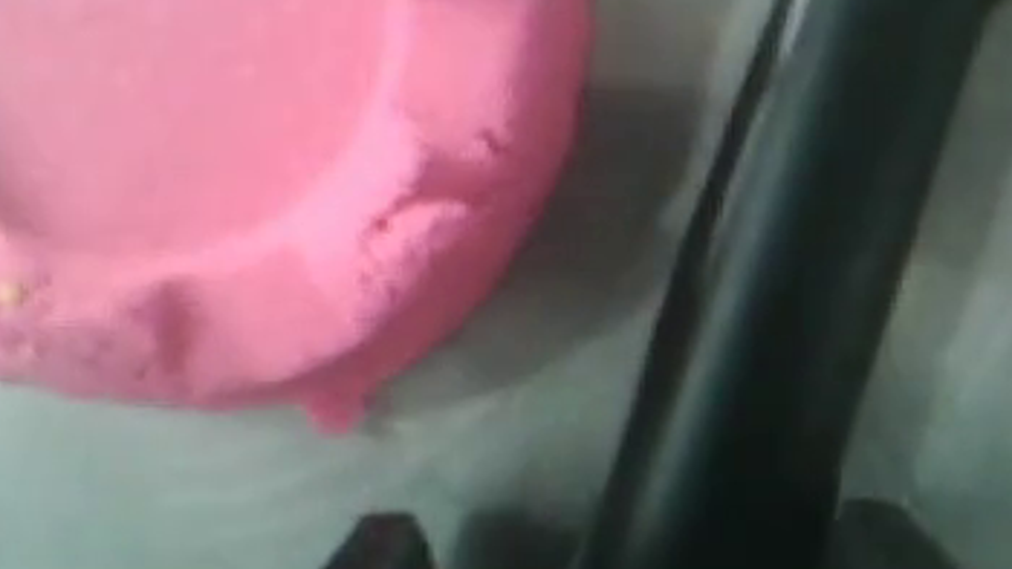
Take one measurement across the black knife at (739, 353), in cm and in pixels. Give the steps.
Actual size ≈ 1.7 cm
Opposite edges: (658, 324), (860, 397)
Apparent size = √((860 − 658)² + (397 − 324)²) = 215 px
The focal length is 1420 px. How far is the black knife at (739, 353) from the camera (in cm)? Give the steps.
Distance = focal length × actual size ÷ apparent size = 1420 × 1.7 ÷ 215 = 11.2 cm
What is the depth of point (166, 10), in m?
0.104
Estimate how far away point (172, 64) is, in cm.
10.4
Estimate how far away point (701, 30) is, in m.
0.121
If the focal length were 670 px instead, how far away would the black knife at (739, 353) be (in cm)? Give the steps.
Distance = focal length × actual size ÷ apparent size = 670 × 1.7 ÷ 215 = 5.3 cm
